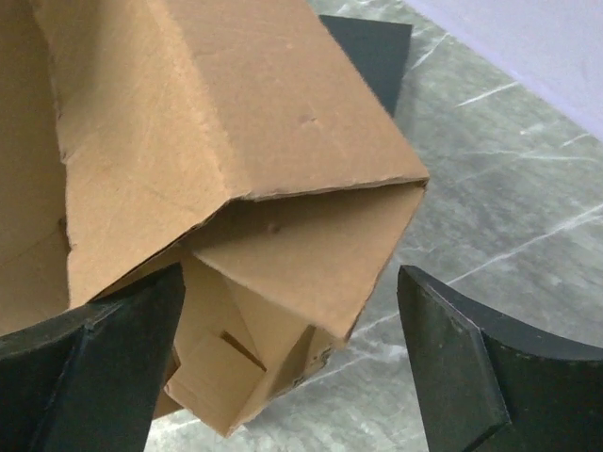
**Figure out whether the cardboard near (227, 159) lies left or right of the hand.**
Left, as far as I can tell.

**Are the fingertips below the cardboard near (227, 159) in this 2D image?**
Yes.

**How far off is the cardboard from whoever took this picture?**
It's roughly 10.2 cm from the lens.

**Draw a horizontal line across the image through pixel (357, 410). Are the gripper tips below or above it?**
The gripper tips appear above pixel (357, 410) in the image.

